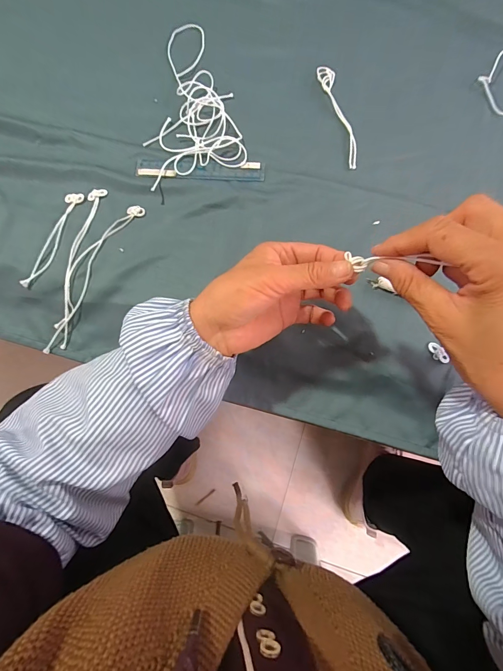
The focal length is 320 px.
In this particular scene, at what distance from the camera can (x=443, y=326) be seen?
0.642 ft

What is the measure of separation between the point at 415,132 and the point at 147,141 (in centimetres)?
33.7

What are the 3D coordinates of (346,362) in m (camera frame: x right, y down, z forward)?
(0.099, 0.028, 0.338)

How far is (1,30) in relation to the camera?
0.46 metres

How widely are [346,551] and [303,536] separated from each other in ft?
0.34

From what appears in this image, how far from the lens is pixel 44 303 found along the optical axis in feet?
1.19

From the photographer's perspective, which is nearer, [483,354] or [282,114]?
[483,354]

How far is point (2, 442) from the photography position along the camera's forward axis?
239mm

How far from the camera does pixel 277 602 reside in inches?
9.21

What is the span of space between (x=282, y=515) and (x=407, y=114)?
80.4 cm

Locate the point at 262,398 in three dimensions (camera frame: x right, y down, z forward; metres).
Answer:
(0.012, 0.068, 0.343)

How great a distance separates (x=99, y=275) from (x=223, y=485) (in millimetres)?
624

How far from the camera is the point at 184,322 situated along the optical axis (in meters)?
0.25

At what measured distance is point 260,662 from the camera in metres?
0.17

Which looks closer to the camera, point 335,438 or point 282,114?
point 282,114

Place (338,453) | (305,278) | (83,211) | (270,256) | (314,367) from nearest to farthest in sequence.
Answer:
(305,278), (270,256), (314,367), (83,211), (338,453)

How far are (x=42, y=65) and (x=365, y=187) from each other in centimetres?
47.3

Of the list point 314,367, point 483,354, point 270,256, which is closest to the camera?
point 483,354

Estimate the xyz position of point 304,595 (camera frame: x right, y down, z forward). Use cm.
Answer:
(4.0, 19.8, 24.5)

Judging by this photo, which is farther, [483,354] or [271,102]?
[271,102]

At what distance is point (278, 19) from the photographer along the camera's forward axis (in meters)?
0.45

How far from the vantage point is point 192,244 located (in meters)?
0.37

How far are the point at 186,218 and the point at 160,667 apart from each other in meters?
0.38
